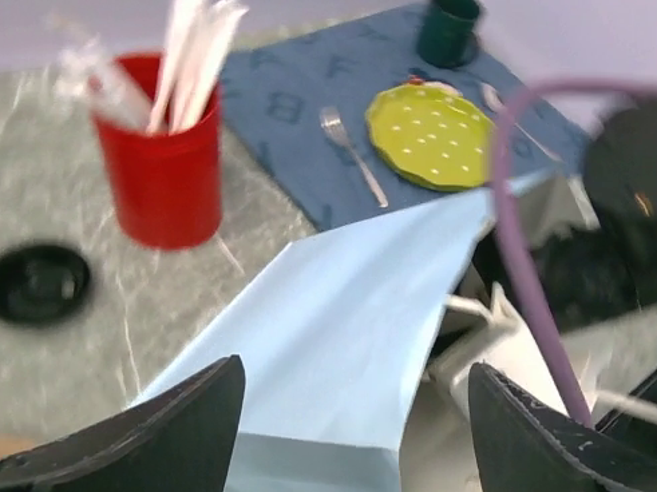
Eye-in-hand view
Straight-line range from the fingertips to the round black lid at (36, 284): 45 cm.
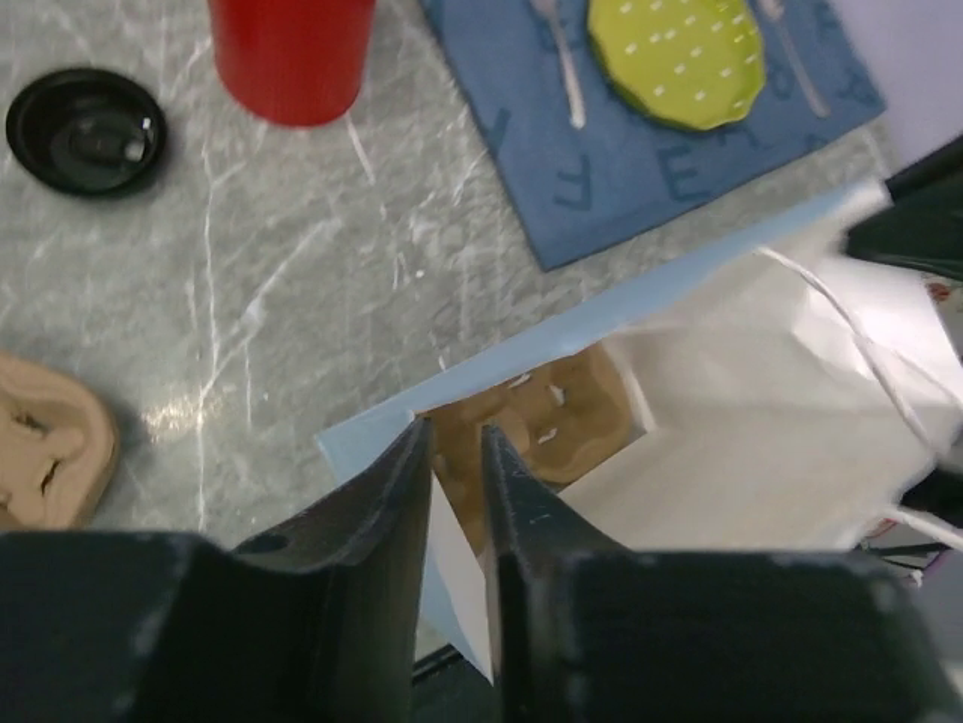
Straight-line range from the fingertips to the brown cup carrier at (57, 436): 30 cm.
